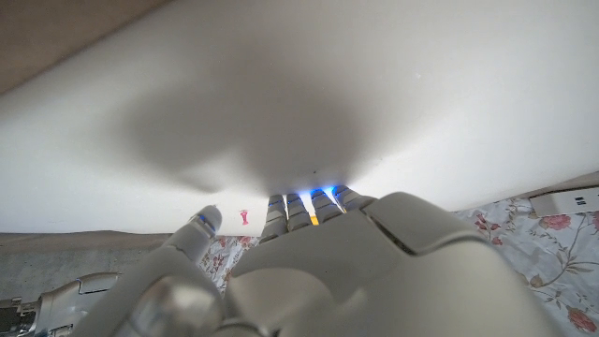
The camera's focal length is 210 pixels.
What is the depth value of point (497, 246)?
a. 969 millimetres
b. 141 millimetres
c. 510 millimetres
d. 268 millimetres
c
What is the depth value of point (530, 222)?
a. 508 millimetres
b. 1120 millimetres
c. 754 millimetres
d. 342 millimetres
a
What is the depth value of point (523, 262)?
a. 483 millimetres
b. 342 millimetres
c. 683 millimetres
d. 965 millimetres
a
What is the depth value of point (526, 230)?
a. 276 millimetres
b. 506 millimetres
b
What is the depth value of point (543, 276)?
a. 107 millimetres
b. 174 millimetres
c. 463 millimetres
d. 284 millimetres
c
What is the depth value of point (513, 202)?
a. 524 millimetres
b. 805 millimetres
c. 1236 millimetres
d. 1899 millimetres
a
